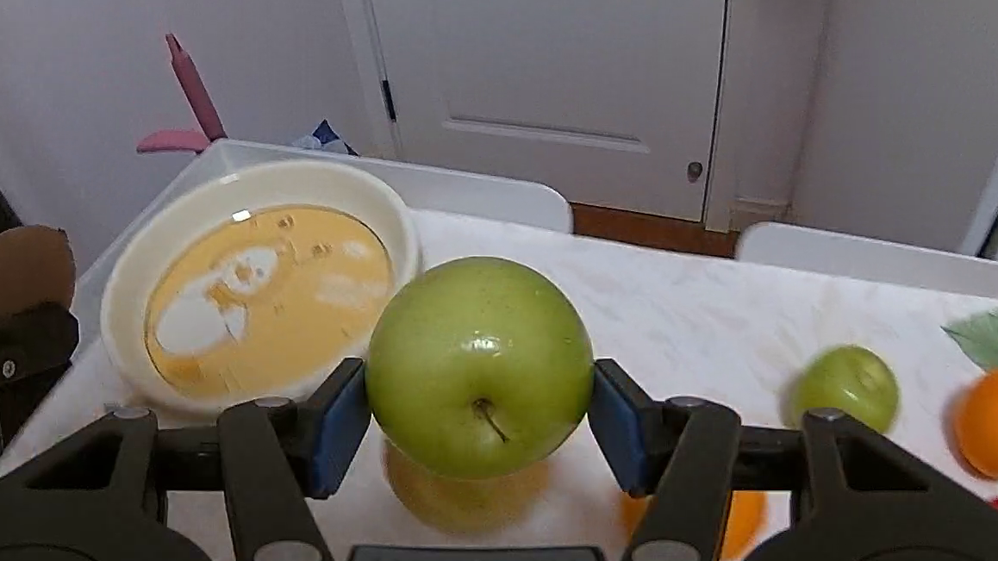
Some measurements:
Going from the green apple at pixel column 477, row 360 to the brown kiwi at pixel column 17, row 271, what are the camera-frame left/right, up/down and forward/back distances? Left: 14.2 centimeters, up: 1.0 centimeters, forward: 4.7 centimeters.
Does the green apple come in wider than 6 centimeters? No.
